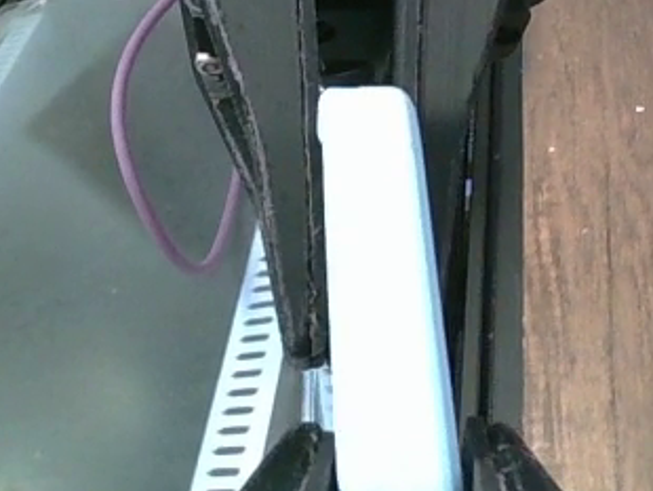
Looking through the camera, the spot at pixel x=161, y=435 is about 47 cm away.
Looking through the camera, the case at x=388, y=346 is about 9 cm away.
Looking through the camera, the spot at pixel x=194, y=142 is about 61 cm away.
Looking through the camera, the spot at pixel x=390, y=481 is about 8 cm away.
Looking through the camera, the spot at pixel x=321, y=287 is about 12 cm away.
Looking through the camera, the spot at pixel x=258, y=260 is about 51 cm away.
